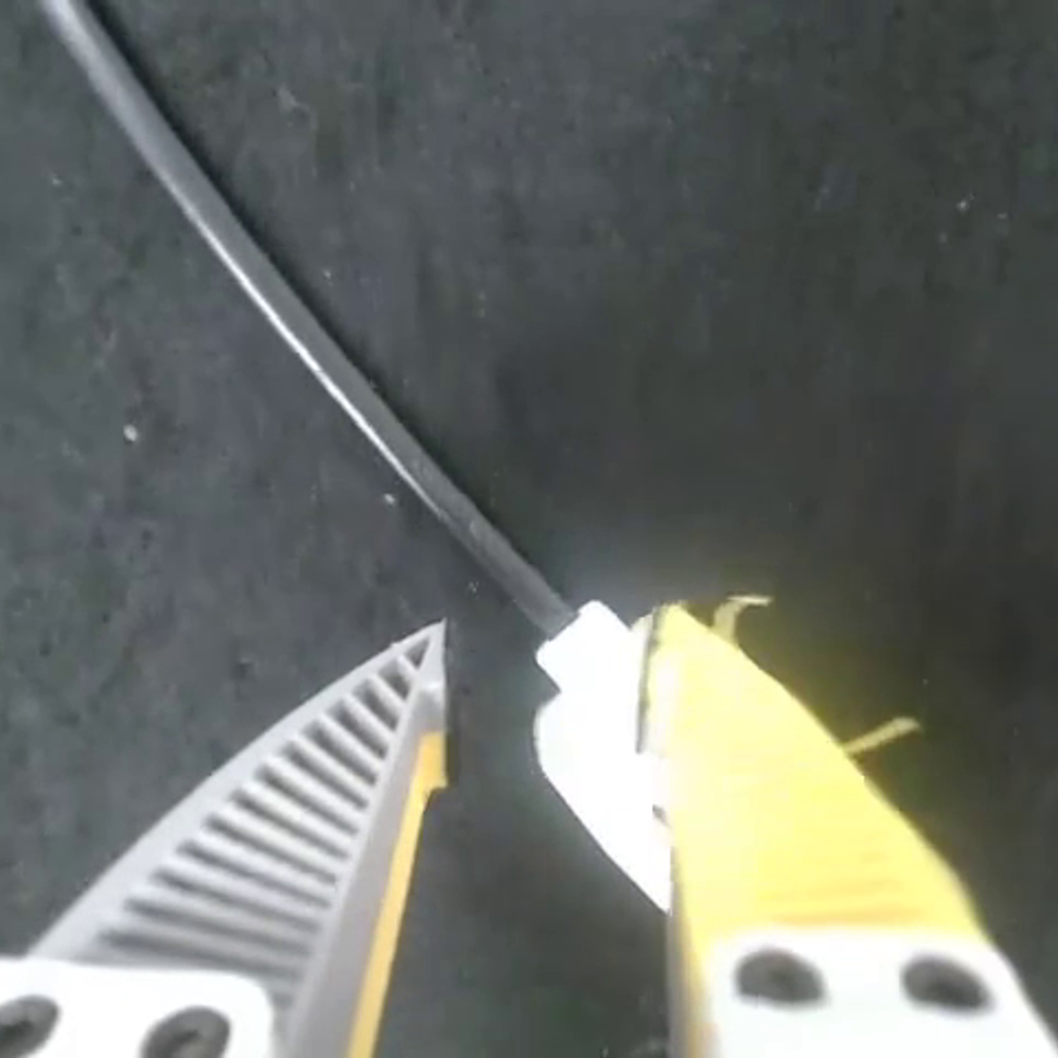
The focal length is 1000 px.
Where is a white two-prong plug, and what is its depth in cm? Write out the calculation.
Pixel: (596, 750)
Endpoints: (586, 605), (606, 853)
Size in pixels = sqrt((606 - 586)**2 + (853 - 605)**2) = 249 px
Real size ~ 3.6 cm
Depth = focal length * real size / size in pixels = 1000 * 3.6 / 249 = 14.5 cm
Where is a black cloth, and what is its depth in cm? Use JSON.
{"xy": [935, 267], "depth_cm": 12.8}
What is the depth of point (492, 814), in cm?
14.1
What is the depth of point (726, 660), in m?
0.12
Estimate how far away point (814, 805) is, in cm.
9.6
